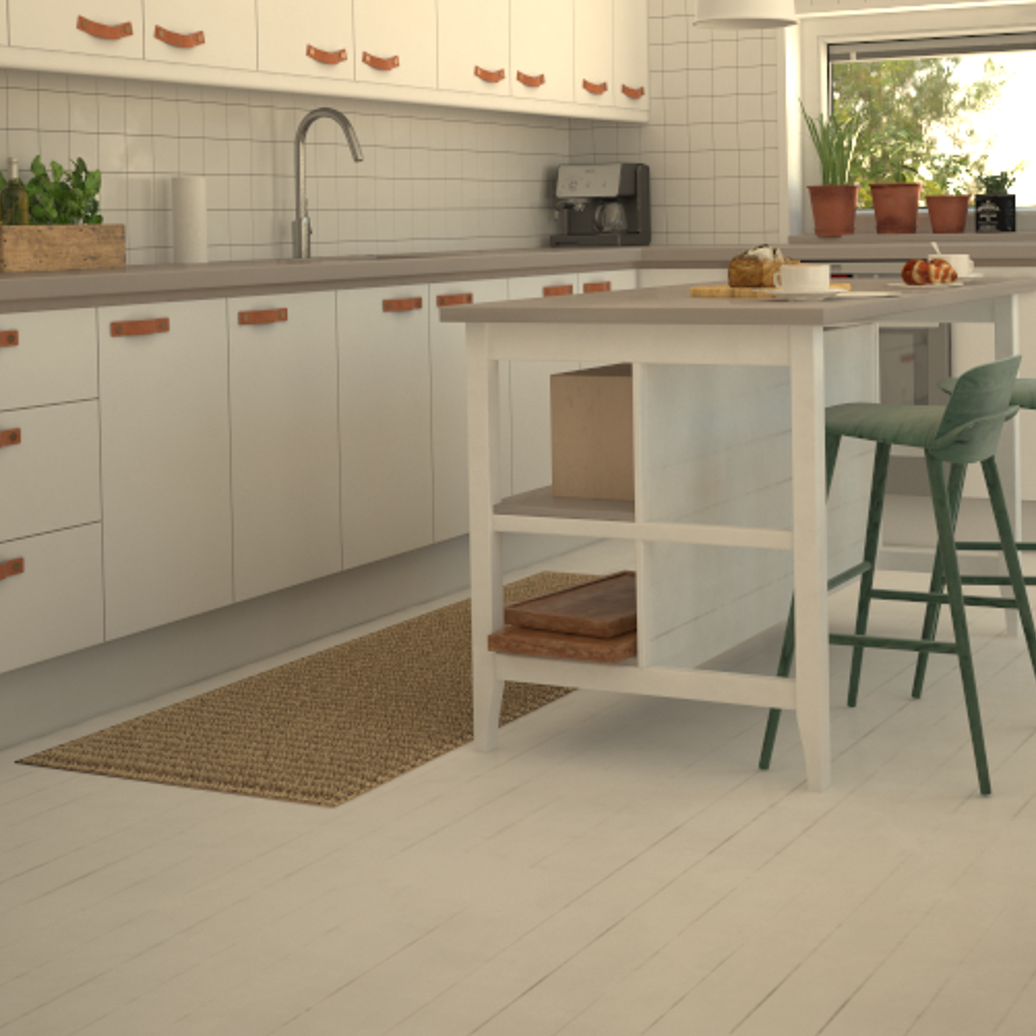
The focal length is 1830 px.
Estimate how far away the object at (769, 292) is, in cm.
378.8
